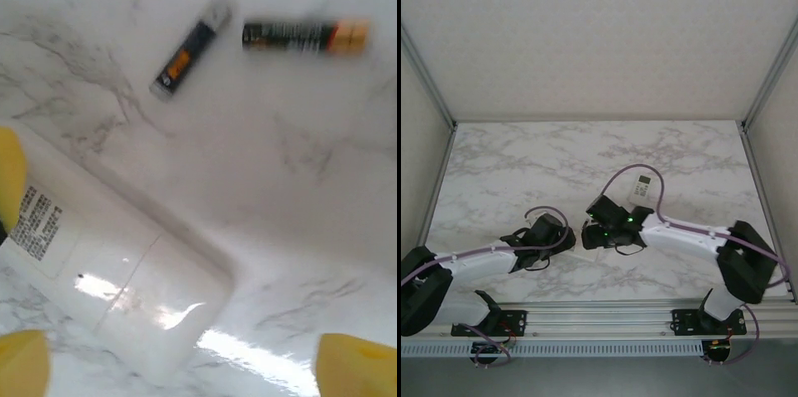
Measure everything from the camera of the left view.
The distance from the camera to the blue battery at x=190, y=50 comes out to 152 mm.
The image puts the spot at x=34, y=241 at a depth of 163 mm.
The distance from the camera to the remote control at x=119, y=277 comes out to 155 mm.
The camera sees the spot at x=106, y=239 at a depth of 159 mm.
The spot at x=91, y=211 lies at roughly 163 mm from the camera.
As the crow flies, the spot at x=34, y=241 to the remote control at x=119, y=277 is 41 mm.
